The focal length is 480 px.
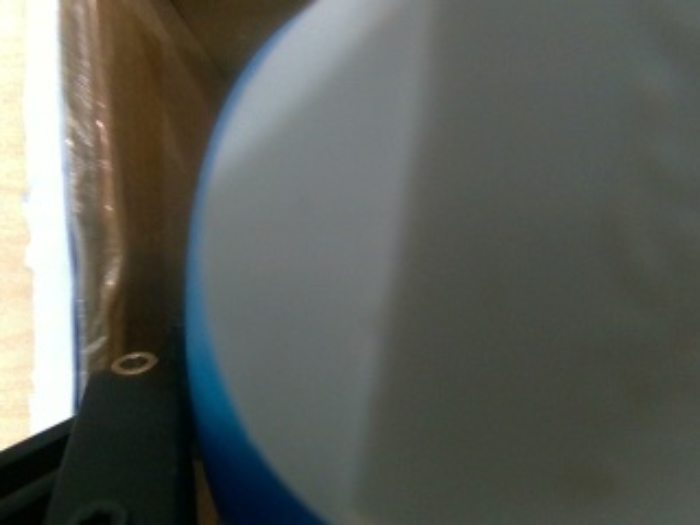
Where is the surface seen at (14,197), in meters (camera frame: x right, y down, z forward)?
(-0.173, -0.033, 0.237)

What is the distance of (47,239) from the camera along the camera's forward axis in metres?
0.237

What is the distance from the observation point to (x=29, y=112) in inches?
9.31

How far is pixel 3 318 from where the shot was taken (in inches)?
9.37

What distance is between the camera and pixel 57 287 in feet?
0.777

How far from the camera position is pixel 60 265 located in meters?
0.236

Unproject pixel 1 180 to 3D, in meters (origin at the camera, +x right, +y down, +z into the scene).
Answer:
(-0.180, -0.042, 0.237)

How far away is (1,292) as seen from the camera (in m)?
0.238

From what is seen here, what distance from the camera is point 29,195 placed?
237 mm

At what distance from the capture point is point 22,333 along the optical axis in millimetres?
238

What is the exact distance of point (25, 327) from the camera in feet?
0.780
